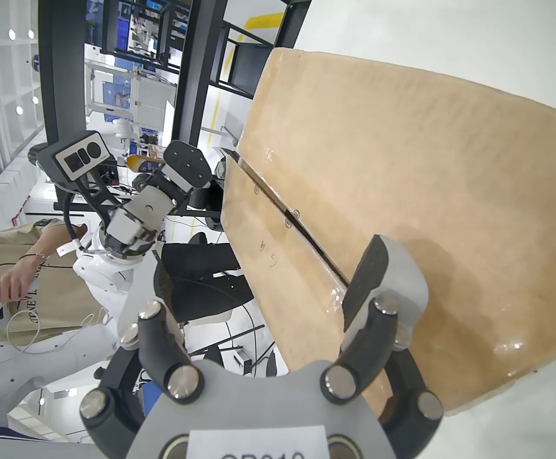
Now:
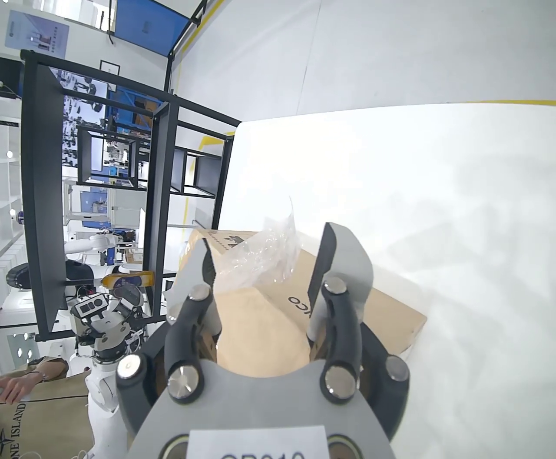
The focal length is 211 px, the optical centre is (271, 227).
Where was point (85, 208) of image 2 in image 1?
[108, 100]
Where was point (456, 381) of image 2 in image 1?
out of view
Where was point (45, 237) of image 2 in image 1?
[66, 91]
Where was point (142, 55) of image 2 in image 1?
out of view
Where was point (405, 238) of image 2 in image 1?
out of view
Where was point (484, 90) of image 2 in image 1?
out of view
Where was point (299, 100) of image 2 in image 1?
out of view
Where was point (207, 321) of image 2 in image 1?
on the gripper
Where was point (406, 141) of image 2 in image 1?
out of view
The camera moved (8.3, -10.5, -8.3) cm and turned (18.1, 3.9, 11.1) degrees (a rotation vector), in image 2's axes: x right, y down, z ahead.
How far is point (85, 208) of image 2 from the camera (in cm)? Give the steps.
Match in image 1: (108, 100)
Lens distortion: too large to triangulate
Depth ≈ 290.9 cm
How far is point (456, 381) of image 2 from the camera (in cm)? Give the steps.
Match in image 1: out of view, so can't triangulate
Depth ≈ 19.5 cm
